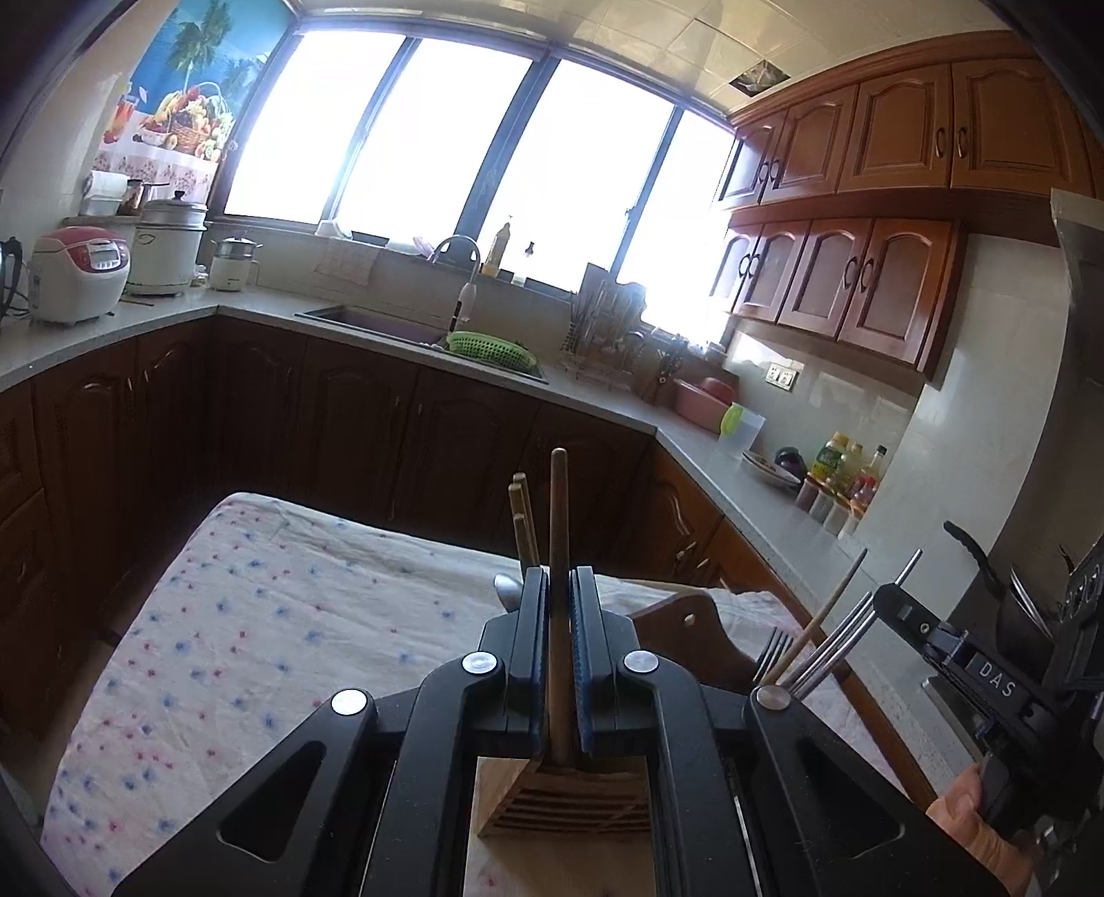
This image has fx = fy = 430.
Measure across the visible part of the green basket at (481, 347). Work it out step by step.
Physical span ≈ 29.1 cm
Opposite edges: (446, 337), (537, 362)
Apparent span = √((537 - 446)² + (362 - 337)²) = 94 px
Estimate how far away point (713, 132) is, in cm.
146.6
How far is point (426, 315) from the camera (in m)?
1.493
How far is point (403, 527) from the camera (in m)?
1.281
